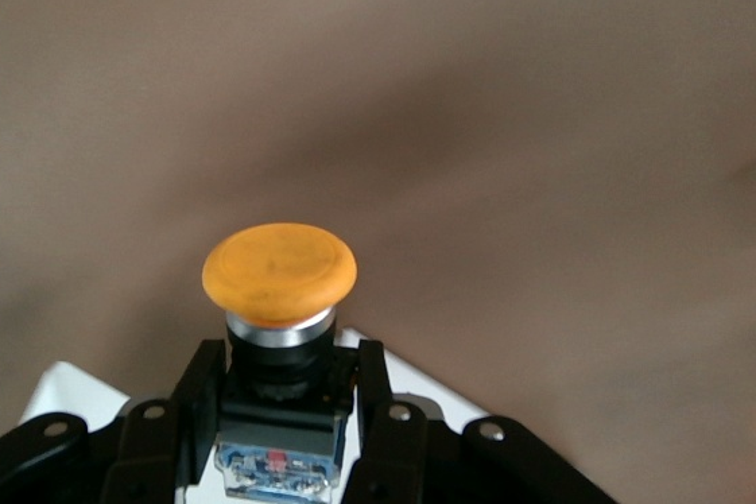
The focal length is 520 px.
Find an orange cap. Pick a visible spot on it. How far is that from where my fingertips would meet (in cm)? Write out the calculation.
Where the fingertips would meet: pixel (293, 372), depth ≈ 16.4 cm
Orange cap: pixel (275, 274), depth ≈ 13.0 cm
Ahead = object depth − fingertip depth = 13.0 − 16.4 = -3.4 cm
Right of the fingertips ≈ -0.2 cm
Down from the fingertips ≈ -3.7 cm
Total distance = √(ahead² + right² + down²) = √((-3.4)² + (-0.2)² + (-3.7)²) = 5.0 cm
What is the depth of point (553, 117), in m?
0.467
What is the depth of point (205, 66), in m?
0.490
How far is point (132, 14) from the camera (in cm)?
48.0
